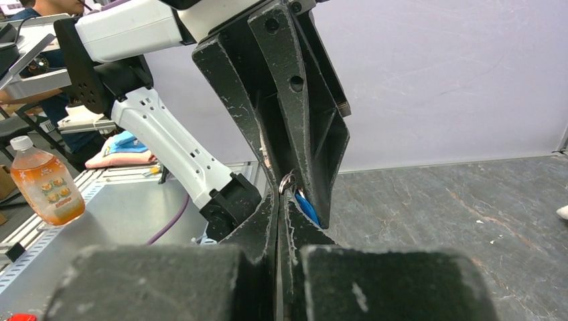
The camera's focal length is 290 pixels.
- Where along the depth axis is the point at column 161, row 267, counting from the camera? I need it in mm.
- ~32 millimetres
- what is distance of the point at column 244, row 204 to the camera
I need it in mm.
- ~432 millimetres
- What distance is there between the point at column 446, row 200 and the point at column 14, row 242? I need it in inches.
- ~34.1 inches
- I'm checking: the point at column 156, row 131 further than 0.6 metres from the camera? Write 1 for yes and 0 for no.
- 0
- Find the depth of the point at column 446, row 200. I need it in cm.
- ~56.6 centimetres
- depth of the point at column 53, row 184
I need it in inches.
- ~23.4 inches
